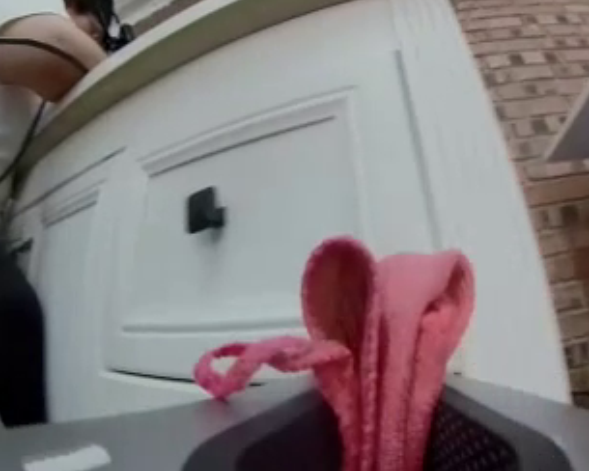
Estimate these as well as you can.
Measured in 3D, the distance from the spot at pixel (421,387) to the brick wall at (539,18) is 46 inches.
Relative to the spot at pixel (308,22), the brick wall at (539,18) is further back by 13 inches.
The spot at pixel (483,201) and the spot at pixel (356,176) are 3 inches apart.
In this image, the depth of the spot at pixel (356,103) is roughly 7 inches.
The scene depth at the spot at pixel (172,246) is 9 inches.
Along the camera's viewing axis, the spot at pixel (356,176) is 7 inches out.
Measured from the camera, the spot at pixel (226,230) sits behind the spot at pixel (483,201) by 3 inches.
